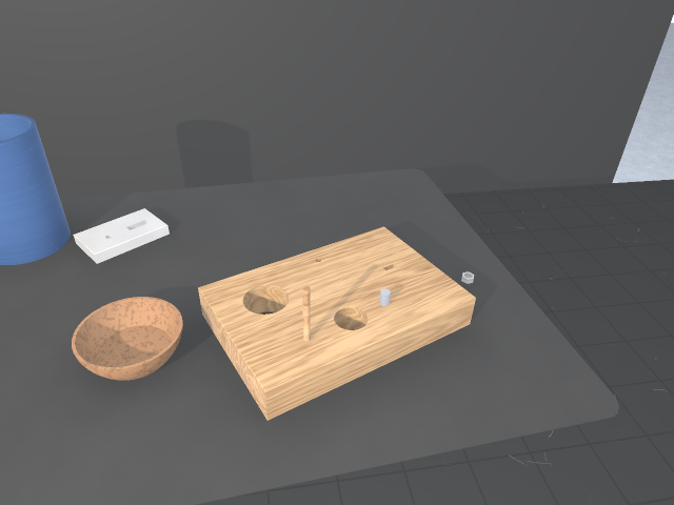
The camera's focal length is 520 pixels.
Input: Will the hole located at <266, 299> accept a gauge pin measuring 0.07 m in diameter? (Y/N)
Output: N
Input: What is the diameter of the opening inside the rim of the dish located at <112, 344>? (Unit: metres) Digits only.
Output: 0.07
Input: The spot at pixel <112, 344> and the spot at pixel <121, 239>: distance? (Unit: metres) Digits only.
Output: 0.13
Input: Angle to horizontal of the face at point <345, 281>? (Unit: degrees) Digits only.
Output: 0
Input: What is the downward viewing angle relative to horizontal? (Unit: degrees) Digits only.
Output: 35
